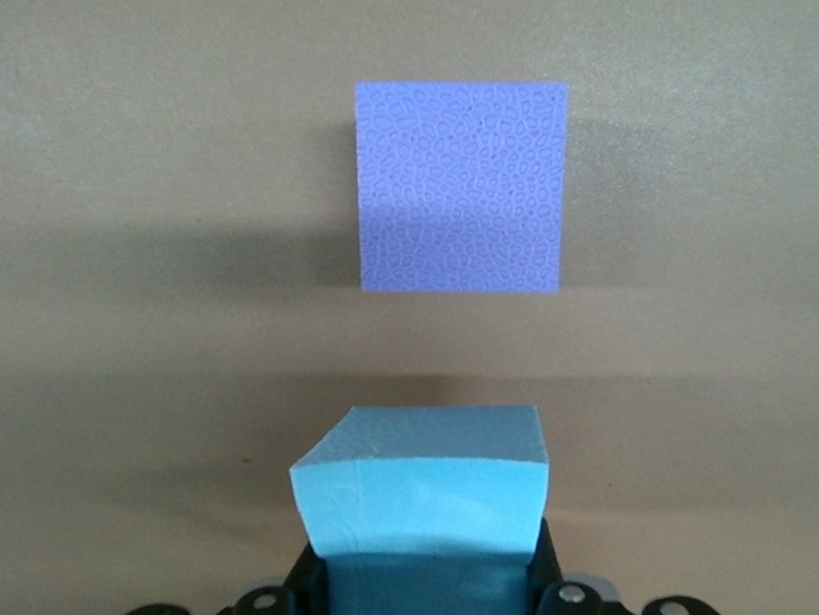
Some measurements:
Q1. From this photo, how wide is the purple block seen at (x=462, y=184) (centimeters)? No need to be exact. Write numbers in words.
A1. Six centimetres.

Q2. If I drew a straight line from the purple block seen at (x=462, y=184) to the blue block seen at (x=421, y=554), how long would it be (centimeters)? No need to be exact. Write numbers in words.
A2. Ten centimetres.

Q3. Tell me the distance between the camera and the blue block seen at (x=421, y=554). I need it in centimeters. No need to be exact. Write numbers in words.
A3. Thirteen centimetres.

